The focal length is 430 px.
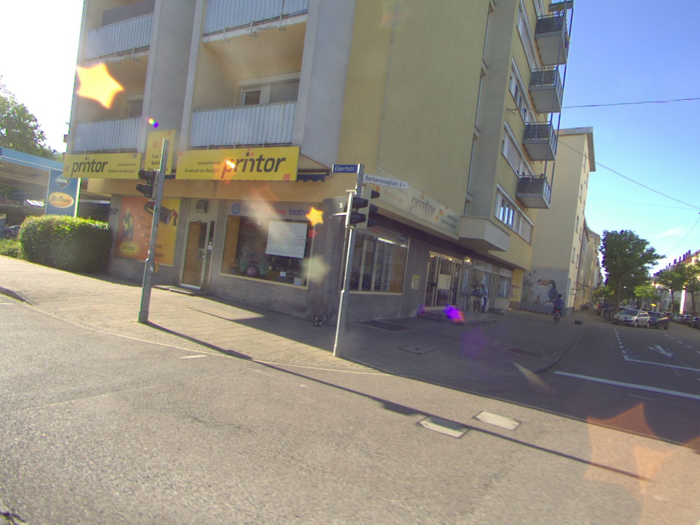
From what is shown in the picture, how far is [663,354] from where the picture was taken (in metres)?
16.7

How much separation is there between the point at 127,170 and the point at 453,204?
1069 cm

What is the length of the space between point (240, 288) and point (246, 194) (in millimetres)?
2646

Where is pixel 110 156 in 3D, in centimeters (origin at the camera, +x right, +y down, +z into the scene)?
(-734, -312, 1364)

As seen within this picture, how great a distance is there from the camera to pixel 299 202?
38.4ft

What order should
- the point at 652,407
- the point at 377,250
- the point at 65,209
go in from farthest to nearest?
the point at 65,209, the point at 377,250, the point at 652,407

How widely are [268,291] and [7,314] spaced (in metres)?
5.77

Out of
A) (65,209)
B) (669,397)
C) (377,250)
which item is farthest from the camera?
(65,209)

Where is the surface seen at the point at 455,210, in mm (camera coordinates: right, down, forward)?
(3915, -1837, 15897)

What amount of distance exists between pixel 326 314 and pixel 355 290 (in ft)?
8.43

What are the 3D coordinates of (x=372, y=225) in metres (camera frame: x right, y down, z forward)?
(0.68, -1.07, 12.95)

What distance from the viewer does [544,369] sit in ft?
31.9

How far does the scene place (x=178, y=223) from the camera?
570 inches

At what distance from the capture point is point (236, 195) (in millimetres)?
12857

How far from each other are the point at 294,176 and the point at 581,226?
42489mm

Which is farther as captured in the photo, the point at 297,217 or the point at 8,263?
the point at 8,263

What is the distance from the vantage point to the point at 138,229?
15529 millimetres

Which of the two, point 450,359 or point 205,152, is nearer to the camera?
point 450,359

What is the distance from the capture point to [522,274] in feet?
125

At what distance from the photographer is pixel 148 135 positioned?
507 inches

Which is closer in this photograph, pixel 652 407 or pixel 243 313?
pixel 652 407

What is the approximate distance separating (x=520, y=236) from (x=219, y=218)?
71.0 feet

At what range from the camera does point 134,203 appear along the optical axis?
15.8 meters
